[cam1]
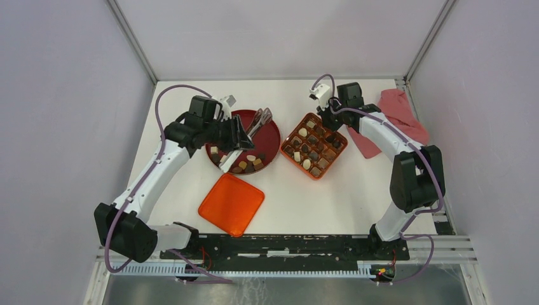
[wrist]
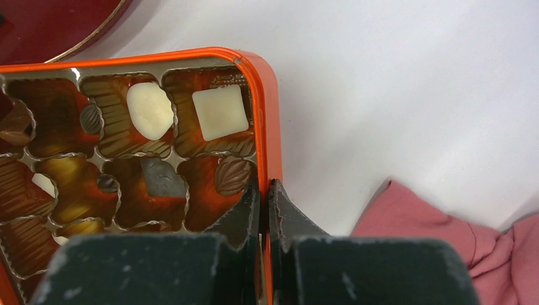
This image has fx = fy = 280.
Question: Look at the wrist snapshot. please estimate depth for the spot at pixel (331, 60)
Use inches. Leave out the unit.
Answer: 10.0

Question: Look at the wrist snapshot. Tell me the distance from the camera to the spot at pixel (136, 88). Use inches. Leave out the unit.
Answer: 6.1

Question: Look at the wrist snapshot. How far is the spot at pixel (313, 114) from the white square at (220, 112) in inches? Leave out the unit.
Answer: 5.1

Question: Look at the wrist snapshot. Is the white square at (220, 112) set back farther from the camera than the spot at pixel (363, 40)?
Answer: no

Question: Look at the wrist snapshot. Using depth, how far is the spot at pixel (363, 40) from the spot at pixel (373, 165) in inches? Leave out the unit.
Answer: 4.7

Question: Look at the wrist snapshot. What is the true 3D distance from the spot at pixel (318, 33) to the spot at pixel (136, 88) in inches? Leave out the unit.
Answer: 6.7

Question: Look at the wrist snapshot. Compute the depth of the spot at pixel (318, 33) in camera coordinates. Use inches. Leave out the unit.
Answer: 9.9

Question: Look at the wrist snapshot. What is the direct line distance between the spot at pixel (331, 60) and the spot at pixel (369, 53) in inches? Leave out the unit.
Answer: 1.5

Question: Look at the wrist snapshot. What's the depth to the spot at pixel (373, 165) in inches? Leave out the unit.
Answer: 10.8

